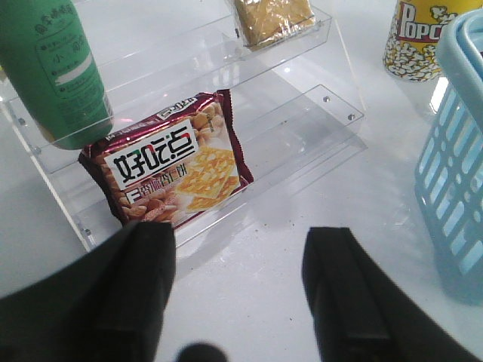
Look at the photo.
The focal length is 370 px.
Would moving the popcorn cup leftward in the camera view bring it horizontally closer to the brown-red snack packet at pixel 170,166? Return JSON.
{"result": "yes"}

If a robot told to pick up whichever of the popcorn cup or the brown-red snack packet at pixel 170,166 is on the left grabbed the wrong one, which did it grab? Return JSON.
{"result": "the popcorn cup"}

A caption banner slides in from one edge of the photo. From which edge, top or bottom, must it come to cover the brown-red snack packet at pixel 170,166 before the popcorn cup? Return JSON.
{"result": "bottom"}

